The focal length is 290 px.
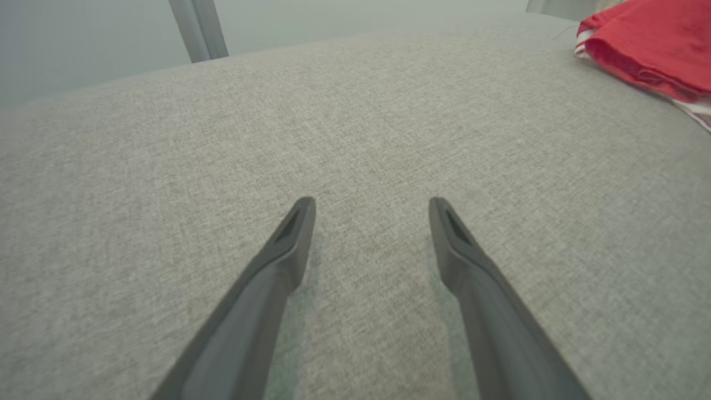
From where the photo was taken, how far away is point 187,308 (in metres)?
0.095

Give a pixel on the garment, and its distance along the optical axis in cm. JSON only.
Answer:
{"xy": [663, 42], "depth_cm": 21.3}

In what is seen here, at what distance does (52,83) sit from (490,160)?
25.56 inches

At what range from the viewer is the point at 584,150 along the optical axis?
0.511ft

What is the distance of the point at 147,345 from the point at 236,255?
1.44 inches

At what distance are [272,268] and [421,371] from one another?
53 mm

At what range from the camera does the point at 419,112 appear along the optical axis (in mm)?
178

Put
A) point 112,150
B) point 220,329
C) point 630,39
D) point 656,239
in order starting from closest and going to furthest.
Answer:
1. point 220,329
2. point 656,239
3. point 112,150
4. point 630,39

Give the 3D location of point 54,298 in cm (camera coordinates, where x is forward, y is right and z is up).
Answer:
(9.7, -10.3, -3.4)

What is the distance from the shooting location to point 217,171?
139 mm

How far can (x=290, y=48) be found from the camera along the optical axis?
28.4 centimetres

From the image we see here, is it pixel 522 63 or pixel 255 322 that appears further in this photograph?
pixel 522 63

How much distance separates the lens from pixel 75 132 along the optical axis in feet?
0.551

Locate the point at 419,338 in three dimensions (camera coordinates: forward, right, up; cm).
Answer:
(9.0, 2.0, -4.3)

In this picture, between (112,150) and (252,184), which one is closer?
(252,184)

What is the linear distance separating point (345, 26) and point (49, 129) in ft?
2.007

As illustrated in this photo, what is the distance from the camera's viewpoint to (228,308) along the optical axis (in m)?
0.067

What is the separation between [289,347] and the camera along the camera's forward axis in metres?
0.088
